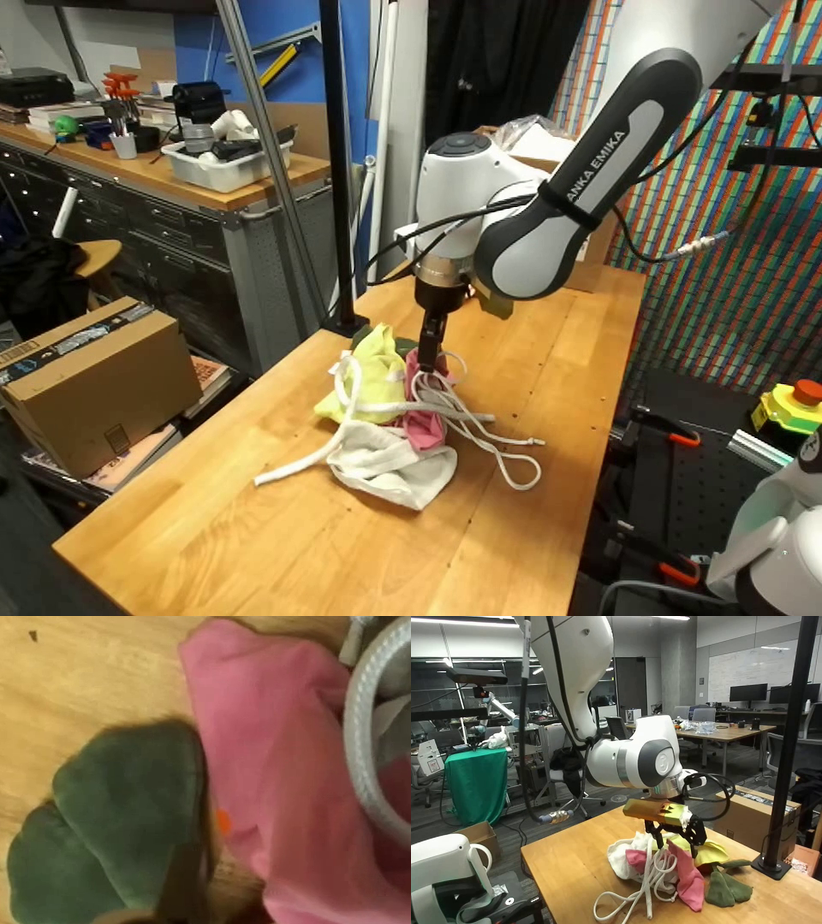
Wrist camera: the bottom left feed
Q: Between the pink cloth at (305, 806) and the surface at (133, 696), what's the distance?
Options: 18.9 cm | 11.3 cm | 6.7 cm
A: 11.3 cm
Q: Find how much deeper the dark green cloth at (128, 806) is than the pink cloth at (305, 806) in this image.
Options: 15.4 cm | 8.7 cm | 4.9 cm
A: 8.7 cm
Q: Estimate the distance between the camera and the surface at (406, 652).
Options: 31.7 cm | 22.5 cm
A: 22.5 cm
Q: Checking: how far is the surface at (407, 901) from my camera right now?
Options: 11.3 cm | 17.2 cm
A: 17.2 cm
